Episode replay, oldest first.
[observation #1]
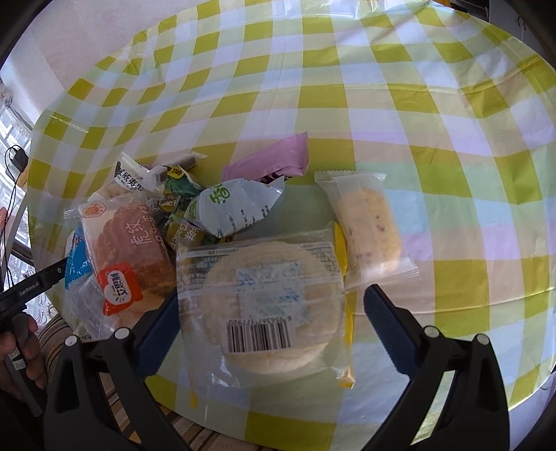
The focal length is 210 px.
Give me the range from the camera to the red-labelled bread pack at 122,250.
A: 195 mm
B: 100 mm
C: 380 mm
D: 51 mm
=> B
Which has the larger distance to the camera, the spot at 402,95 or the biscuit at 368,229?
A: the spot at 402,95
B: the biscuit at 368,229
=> A
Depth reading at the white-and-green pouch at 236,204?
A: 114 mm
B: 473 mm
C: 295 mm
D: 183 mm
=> A
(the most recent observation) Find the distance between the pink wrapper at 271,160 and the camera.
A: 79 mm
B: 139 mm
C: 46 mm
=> B
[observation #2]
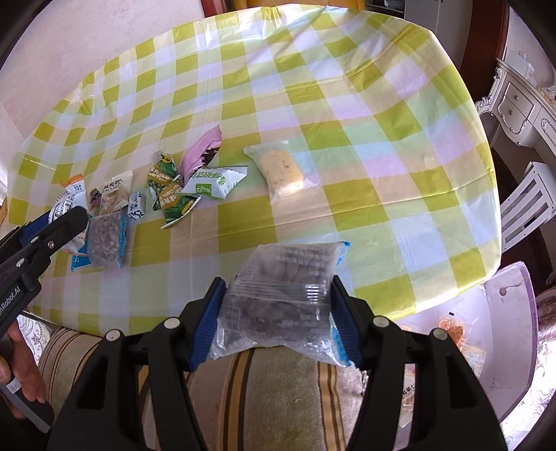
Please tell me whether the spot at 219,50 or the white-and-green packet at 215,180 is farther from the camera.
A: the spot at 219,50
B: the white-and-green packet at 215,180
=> A
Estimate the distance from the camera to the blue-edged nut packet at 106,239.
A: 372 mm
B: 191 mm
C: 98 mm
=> B
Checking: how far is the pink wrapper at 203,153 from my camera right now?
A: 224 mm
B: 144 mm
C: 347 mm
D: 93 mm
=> A
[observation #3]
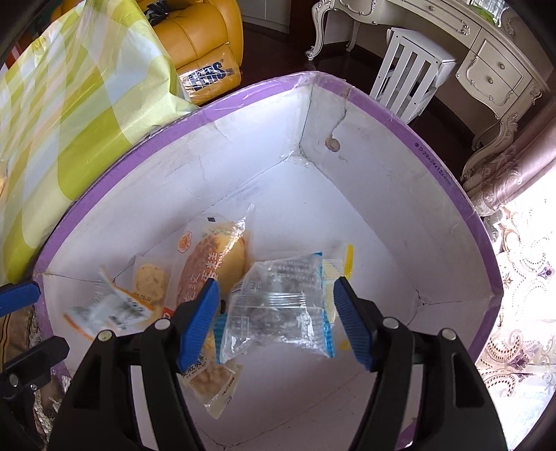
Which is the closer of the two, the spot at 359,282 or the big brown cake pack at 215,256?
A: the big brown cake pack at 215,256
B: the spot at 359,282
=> A
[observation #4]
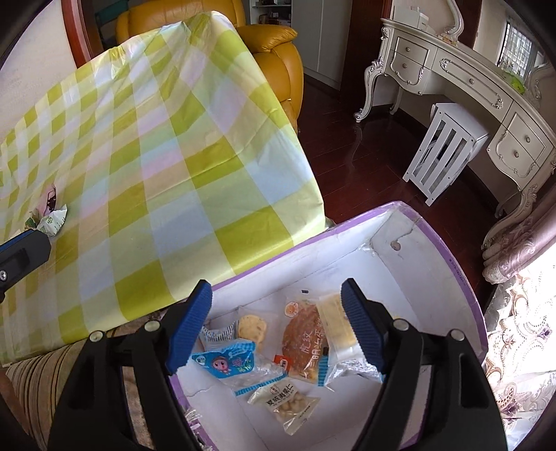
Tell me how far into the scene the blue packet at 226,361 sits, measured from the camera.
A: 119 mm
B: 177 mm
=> B
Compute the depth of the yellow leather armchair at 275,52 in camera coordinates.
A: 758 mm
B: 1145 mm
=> A
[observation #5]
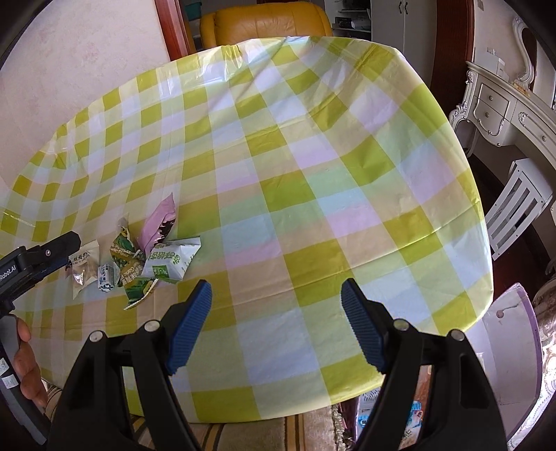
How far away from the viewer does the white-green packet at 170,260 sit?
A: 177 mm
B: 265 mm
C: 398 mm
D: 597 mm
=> A
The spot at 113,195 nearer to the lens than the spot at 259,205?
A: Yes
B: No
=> B
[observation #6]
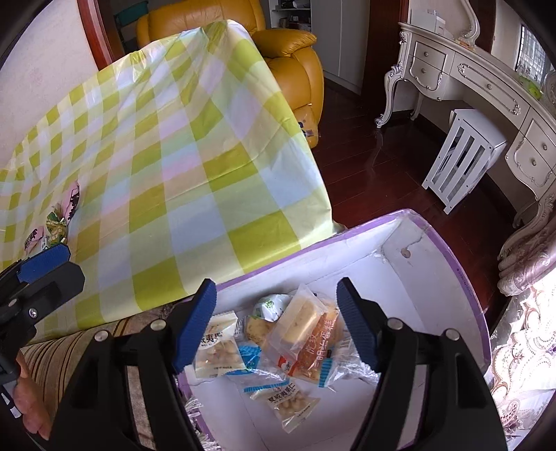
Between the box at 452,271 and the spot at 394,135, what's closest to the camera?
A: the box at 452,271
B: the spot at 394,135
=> A
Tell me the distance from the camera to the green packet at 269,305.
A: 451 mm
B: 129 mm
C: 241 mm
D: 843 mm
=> C
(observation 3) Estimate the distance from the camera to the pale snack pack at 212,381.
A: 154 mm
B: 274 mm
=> A
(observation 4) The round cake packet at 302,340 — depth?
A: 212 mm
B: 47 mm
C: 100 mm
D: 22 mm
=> A
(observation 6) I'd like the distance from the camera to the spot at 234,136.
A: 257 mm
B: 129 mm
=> A
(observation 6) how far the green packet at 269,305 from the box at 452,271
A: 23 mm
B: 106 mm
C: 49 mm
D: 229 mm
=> D
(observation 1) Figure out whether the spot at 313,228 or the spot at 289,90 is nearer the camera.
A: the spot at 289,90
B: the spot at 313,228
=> B
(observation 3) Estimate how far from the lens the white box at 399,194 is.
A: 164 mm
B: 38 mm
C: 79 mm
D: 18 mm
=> A
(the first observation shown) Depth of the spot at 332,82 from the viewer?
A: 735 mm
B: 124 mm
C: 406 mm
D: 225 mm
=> D
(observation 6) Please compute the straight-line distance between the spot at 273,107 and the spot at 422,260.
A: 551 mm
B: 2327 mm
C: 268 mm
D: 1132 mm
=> C
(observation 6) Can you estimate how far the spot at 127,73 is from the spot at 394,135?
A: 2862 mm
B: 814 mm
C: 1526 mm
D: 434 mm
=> C
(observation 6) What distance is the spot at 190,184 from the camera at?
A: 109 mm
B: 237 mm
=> B
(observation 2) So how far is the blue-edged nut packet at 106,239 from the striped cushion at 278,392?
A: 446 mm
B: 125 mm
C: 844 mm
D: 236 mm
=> D
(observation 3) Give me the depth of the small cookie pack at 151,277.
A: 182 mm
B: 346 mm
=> A
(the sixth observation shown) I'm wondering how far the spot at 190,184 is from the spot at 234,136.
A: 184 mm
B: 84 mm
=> B
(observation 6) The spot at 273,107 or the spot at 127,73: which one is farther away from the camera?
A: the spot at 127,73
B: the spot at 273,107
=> A
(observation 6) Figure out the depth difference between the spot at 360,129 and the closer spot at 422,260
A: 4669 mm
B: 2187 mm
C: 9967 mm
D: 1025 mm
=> D
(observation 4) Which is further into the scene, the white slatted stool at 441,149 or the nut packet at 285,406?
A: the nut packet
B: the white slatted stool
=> B
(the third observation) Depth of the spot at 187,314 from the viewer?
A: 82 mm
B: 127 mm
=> A
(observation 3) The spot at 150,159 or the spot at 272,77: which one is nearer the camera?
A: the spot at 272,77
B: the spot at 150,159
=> B
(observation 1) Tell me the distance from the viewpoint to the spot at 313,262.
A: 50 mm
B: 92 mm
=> B
